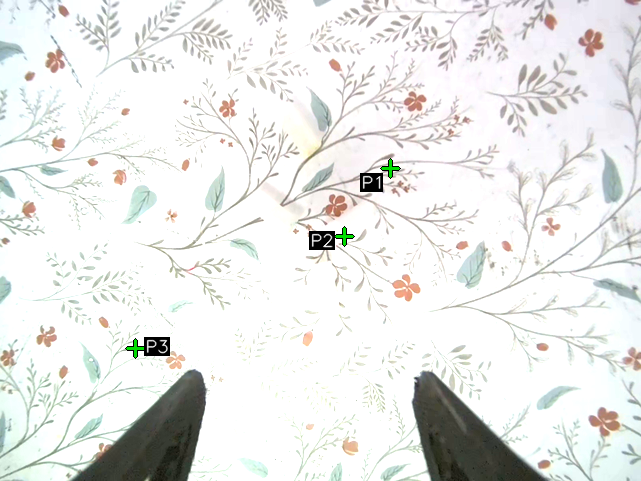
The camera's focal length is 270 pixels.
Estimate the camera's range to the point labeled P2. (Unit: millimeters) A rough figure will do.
198
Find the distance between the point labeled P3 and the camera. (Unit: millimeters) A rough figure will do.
202
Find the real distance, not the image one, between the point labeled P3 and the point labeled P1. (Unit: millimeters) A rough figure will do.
230
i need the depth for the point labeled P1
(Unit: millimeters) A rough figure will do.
197
